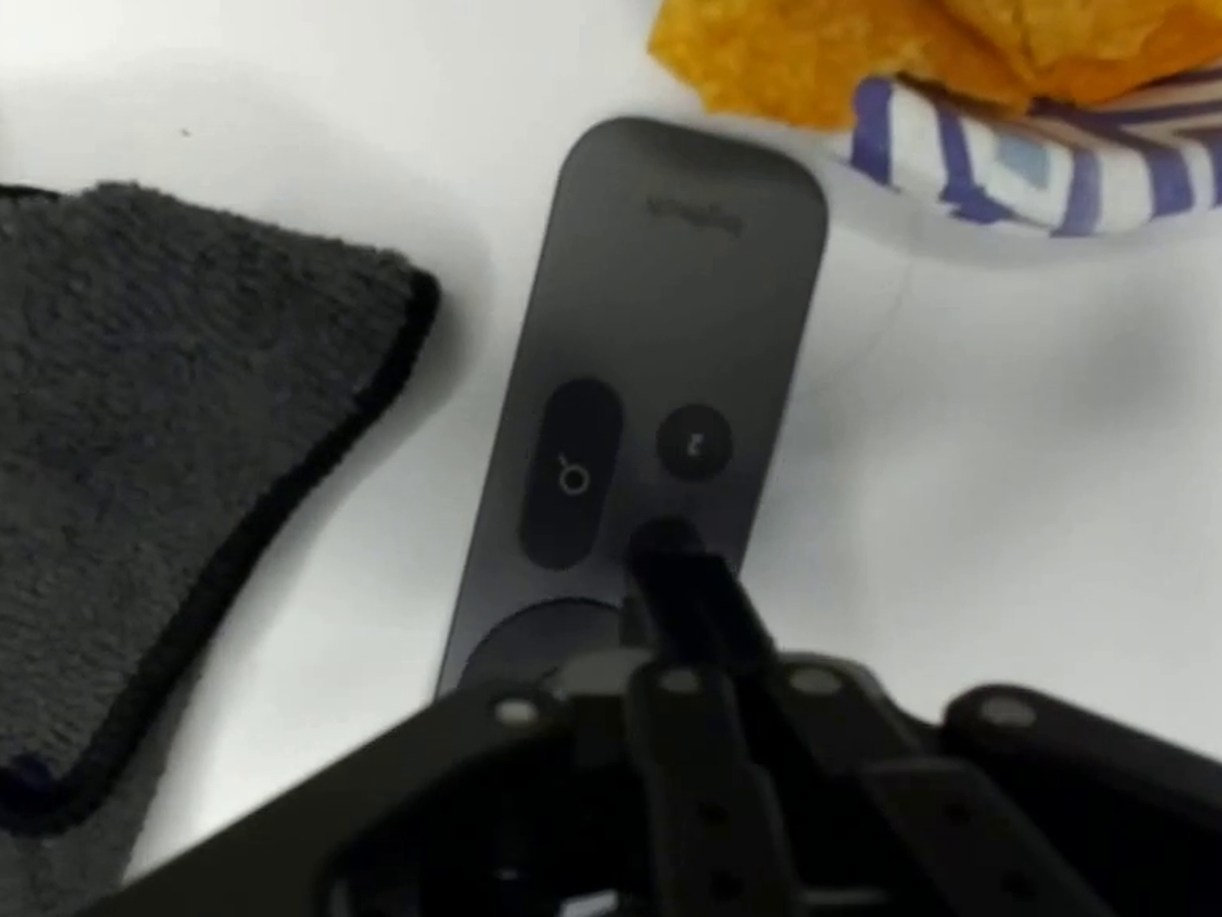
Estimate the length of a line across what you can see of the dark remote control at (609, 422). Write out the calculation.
Real size ≈ 4.7 cm
Edges: (505, 397), (771, 462)
Size in pixels = √((771 − 505)² + (462 − 397)²) = 274 px
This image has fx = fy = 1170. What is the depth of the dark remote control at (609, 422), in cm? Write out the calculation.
Distance from the camera = focal length × real size ÷ size in pixels = 1170 × 4.7 ÷ 274 = 20.1 cm
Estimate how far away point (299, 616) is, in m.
0.20
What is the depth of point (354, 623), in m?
0.20
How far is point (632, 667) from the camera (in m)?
0.14
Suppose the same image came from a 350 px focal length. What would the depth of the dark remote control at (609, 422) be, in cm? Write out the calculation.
Distance from the camera = focal length × real size ÷ size in pixels = 350 × 4.7 ÷ 274 = 6.0 cm
